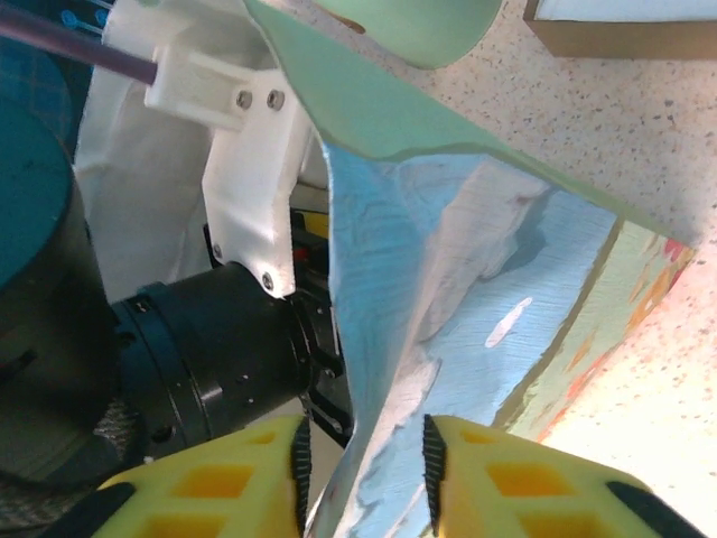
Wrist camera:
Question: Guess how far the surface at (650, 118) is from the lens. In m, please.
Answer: 0.264 meters.

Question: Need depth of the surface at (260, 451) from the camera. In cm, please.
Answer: 7.4 centimeters.

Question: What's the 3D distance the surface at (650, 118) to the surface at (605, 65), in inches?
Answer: 1.8 inches.

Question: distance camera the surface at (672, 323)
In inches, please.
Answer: 10.1 inches.

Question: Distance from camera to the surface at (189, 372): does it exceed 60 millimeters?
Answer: Yep.

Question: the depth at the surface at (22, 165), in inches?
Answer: 2.5 inches.

